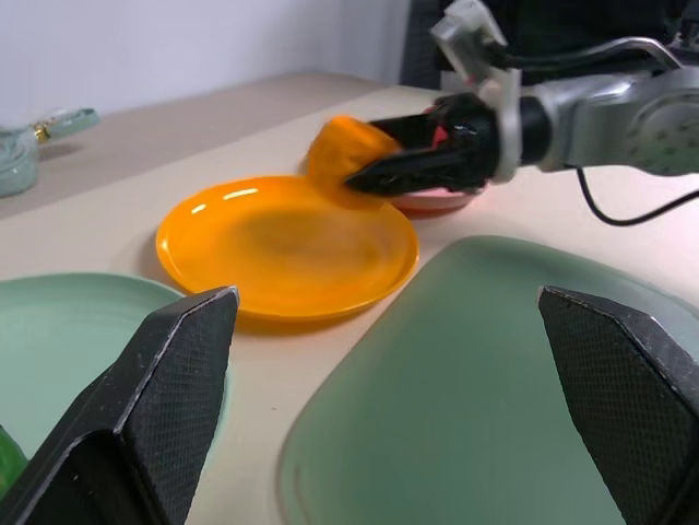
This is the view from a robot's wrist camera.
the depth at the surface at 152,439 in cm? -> 6.2
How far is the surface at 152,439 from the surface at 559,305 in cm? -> 7.9
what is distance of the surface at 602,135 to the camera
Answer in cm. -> 29.8
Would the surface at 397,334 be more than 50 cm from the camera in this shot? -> No.
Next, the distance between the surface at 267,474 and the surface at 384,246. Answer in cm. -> 20.7
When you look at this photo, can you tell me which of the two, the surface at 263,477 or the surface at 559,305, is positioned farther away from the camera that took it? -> surface at 263,477
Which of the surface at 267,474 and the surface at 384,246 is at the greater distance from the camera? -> surface at 384,246
